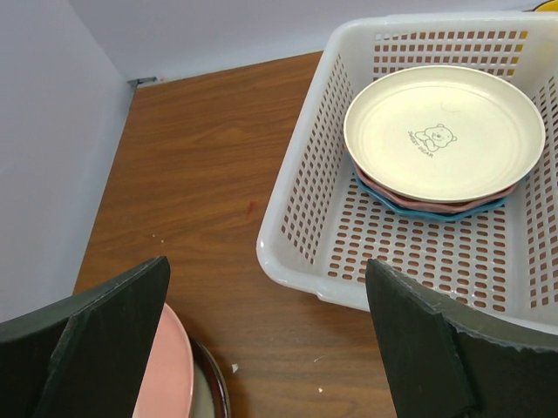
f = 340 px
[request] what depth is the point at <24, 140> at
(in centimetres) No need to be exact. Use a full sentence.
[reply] The distance from the camera to the point at <24, 140> is 43 centimeters.
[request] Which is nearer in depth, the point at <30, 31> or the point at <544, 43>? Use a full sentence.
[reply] Comparing how far the point at <30, 31> and the point at <544, 43> are from the camera, the nearer is the point at <544, 43>.
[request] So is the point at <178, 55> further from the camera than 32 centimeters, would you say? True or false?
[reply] true
